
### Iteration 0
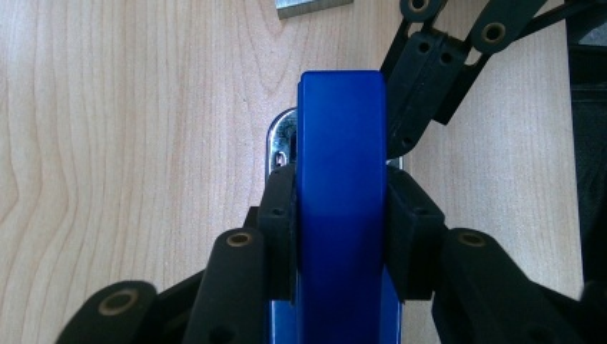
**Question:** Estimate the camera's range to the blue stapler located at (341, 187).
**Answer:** ~7.4 cm

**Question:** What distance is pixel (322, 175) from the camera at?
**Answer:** ~7.4 cm

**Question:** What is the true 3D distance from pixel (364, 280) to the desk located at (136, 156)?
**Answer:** ~12.0 cm


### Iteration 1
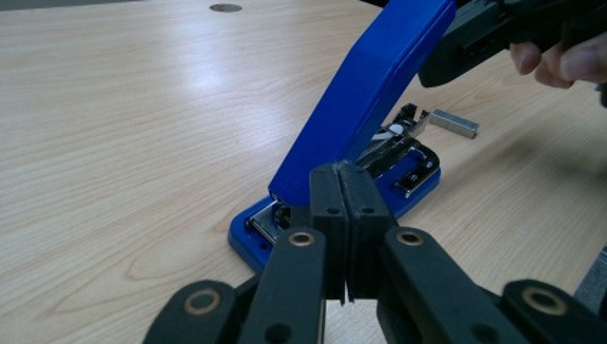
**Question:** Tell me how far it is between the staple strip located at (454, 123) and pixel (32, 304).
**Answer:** ~27.3 cm


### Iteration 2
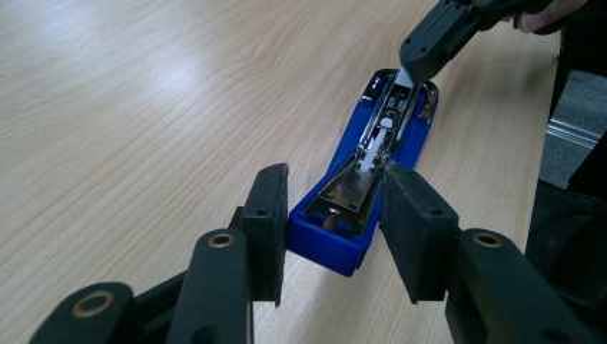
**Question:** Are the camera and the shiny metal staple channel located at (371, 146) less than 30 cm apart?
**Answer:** yes

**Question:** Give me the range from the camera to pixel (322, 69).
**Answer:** ~28.0 cm

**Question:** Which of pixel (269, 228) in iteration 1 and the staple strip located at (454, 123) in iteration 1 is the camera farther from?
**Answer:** the staple strip located at (454, 123) in iteration 1

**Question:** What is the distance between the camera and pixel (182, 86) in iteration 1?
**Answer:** ~27.5 cm


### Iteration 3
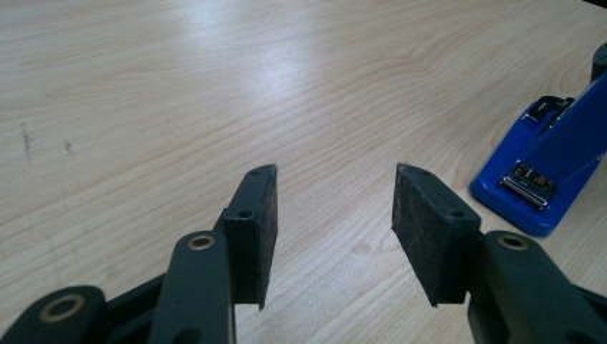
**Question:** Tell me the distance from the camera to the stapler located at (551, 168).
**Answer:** ~17.6 cm

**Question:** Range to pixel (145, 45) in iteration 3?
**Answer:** ~28.4 cm

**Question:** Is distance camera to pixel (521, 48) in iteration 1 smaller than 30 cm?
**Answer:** yes

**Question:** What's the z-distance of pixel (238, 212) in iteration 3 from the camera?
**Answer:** ~7.6 cm

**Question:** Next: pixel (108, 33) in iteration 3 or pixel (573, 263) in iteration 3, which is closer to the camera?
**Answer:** pixel (573, 263) in iteration 3

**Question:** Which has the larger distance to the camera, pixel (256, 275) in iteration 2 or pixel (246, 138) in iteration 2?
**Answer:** pixel (246, 138) in iteration 2

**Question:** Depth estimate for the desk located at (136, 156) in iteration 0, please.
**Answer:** ~14.3 cm

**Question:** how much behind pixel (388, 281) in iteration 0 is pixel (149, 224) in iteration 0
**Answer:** ~5.9 cm

